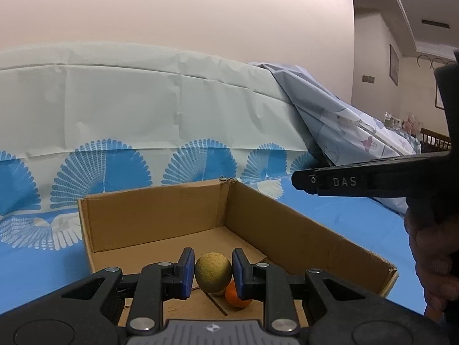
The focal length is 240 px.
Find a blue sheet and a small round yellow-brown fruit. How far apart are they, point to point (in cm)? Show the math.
Blue sheet: pixel (29, 276), depth ~ 30.6 cm
Small round yellow-brown fruit: pixel (213, 269), depth ~ 13.3 cm
Difference in the image plane ~ 33.1 cm
Depth difference = 30.6 - 13.3 = 17.3 cm
Distance = sqrt(difference in the image plane**2 + depth difference**2) = sqrt(33.1**2 + 17.3**2) = 37.3 cm
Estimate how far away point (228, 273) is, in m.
0.135
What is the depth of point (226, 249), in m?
0.423
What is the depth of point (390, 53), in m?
2.230
